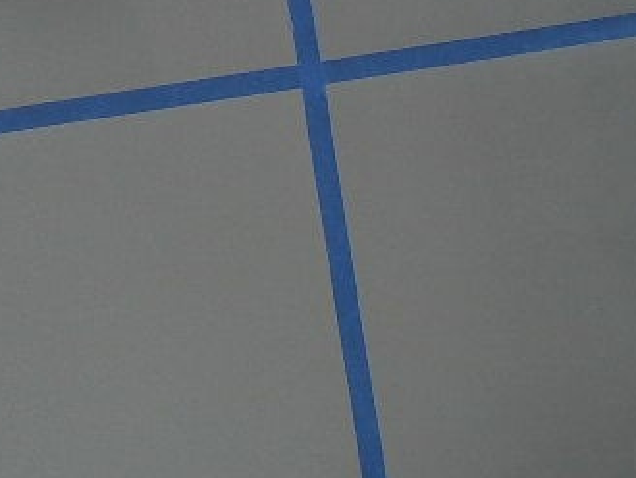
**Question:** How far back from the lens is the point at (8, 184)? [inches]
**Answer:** 14.9 inches

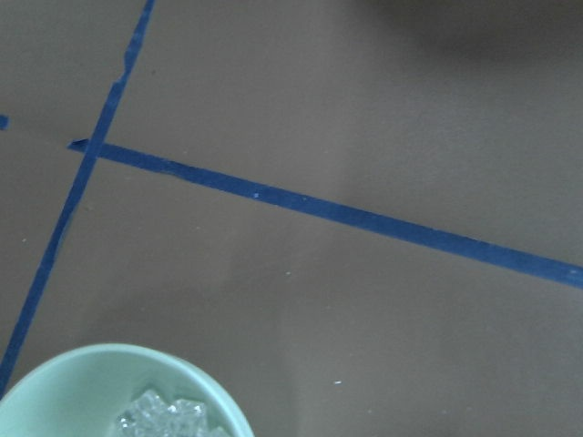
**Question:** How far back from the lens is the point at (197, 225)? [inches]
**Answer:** 9.6 inches

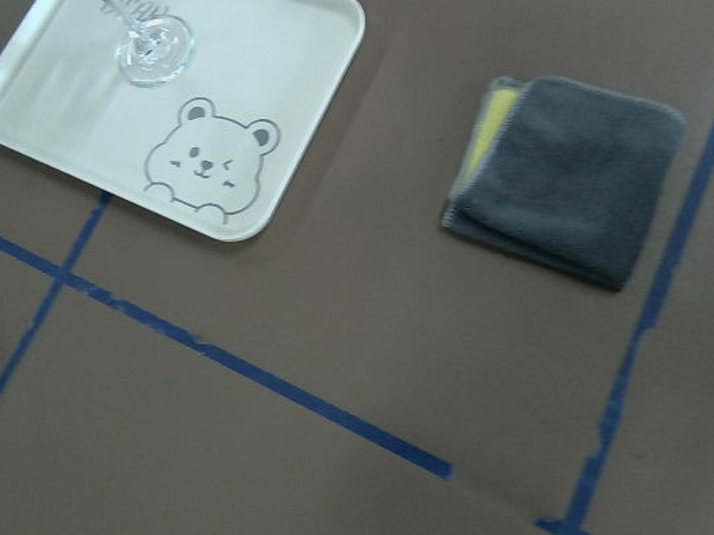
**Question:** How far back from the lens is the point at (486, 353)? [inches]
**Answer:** 16.0 inches

